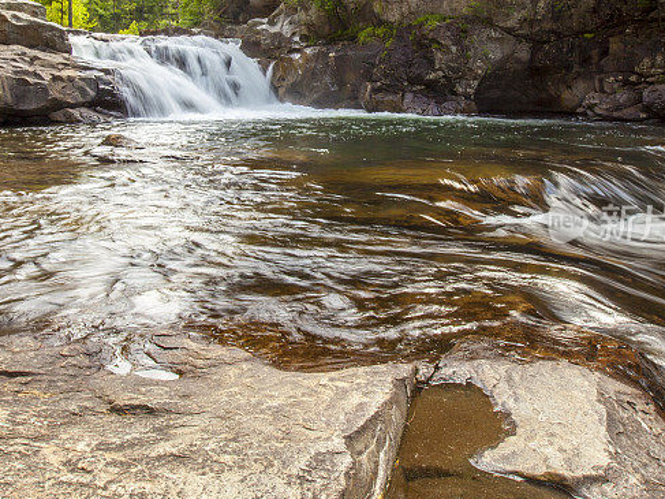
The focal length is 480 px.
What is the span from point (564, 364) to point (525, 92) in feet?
54.3

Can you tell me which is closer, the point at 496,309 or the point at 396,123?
the point at 496,309

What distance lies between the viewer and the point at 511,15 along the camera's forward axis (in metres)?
15.7

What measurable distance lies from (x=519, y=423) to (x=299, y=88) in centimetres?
1861

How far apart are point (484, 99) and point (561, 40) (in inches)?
115

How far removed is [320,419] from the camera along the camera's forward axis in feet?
5.65

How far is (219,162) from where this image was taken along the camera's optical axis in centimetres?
797

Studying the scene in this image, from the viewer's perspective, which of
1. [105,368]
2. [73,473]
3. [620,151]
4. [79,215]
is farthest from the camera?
[620,151]

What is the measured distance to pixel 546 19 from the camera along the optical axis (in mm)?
15526

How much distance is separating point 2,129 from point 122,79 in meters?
4.11

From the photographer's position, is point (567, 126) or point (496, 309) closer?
point (496, 309)

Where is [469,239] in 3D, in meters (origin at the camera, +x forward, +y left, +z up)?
(4.67, -1.30, 0.10)

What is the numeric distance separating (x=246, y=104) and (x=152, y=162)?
11374mm

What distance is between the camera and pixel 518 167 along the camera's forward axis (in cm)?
748

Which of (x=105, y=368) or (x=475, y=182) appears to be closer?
(x=105, y=368)

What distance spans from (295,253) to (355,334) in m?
1.46

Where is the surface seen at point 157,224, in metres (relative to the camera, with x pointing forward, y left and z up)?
(4.71, 1.78, 0.26)

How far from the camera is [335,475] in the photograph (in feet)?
4.67

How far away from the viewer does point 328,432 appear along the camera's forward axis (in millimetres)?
1629

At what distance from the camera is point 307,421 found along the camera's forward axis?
1.70 meters

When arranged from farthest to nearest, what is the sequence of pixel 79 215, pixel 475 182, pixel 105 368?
pixel 475 182 > pixel 79 215 > pixel 105 368

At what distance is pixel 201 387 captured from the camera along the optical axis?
204cm

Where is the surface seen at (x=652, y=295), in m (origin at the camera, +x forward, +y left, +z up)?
(3.88, -2.46, -0.35)
